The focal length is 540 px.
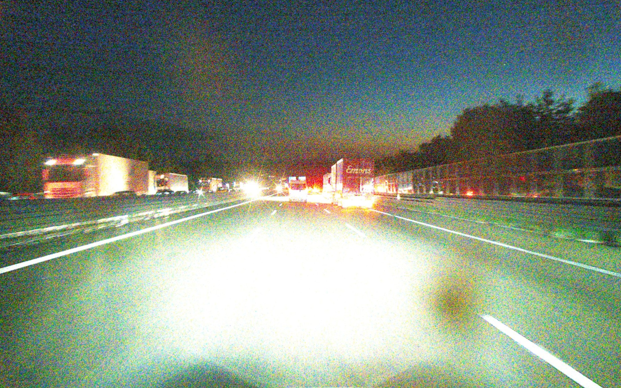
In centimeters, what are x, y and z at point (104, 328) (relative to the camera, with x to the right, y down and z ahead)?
(-227, 141, 593)

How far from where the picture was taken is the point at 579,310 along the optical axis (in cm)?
711

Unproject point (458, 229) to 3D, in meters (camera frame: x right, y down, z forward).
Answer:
(6.24, 1.42, 22.63)

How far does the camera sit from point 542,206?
21.7 m

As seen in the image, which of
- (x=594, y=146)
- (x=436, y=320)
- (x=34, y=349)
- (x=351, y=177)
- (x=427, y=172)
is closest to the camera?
(x=34, y=349)

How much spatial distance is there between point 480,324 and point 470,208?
83.3 ft

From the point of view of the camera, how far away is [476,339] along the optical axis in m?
5.62

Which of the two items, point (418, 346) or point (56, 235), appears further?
point (56, 235)

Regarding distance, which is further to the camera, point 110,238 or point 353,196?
point 353,196

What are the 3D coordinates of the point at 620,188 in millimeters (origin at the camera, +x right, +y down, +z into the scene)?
(11291, -212, 19461)

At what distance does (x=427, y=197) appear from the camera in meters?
46.8

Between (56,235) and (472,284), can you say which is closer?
(472,284)

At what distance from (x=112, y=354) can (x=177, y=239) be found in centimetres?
1123

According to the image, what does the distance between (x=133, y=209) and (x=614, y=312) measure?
1915cm

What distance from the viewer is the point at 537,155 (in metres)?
28.6

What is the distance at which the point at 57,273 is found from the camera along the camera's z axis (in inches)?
373

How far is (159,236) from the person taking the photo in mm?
16788

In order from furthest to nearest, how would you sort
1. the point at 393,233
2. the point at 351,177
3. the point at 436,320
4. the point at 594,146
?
the point at 351,177
the point at 594,146
the point at 393,233
the point at 436,320

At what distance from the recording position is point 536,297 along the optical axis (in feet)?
26.7

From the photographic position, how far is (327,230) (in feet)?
67.8

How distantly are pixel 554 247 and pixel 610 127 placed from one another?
940cm

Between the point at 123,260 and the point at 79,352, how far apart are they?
653 cm

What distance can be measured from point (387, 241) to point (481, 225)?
33.1 feet
